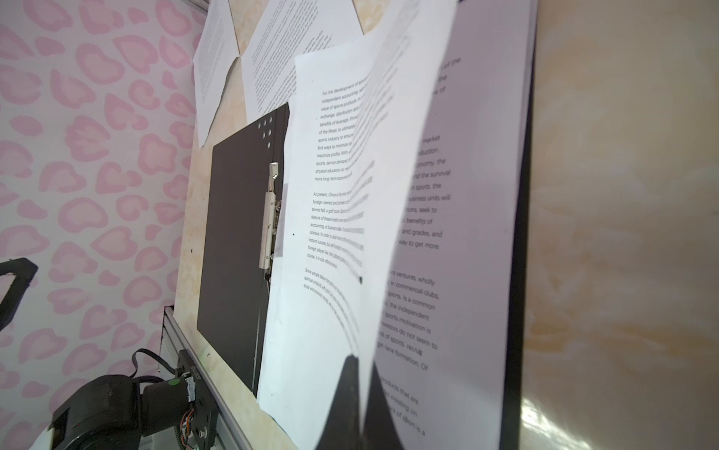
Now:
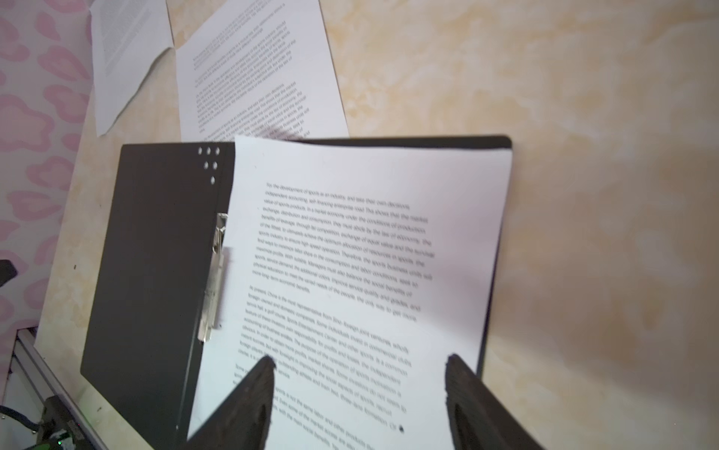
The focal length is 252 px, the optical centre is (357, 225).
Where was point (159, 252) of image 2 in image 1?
[237, 218]
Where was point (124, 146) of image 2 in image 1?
[214, 147]
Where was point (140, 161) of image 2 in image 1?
[224, 153]
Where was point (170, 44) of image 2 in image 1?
[237, 54]
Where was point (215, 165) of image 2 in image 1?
[269, 132]
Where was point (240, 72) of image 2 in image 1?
[282, 47]
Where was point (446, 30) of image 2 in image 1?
out of view
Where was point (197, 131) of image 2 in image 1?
[257, 111]
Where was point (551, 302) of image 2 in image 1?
[612, 116]
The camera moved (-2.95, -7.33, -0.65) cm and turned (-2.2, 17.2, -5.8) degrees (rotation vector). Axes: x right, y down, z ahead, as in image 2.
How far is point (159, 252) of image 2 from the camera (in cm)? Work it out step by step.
In image 1: (237, 218)
Lens distortion: small
Without the rotation = (237, 218) rotated by (2.2, -17.2, 5.8) degrees = (127, 186)
Disparity in y = 186 − 252 = -66 px
Pixels from centre = 186 − 225 = -39 px
Depth = (focal length × move down − pixels from centre × move ahead) ÷ disparity = (252 × (-7.33) − (-39) × (-0.65)) ÷ (-66) = (-1847.16 − 25.35) ÷ (-66) = -1872.51 ÷ (-66) = 28.4 cm
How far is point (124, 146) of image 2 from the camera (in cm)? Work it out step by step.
In image 1: (214, 147)
Lens distortion: small
Without the rotation = (214, 147) rotated by (2.2, -17.2, 5.8) degrees = (98, 91)
Disparity in y = 91 − 146 = -55 px
Pixels from centre = 91 − 225 = -134 px
Depth = (focal length × move down − pixels from centre × move ahead) ÷ disparity = (252 × (-7.33) − (-134) × (-0.65)) ÷ (-55) = (-1847.16 − 87.1) ÷ (-55) = -1934.26 ÷ (-55) = 35.2 cm
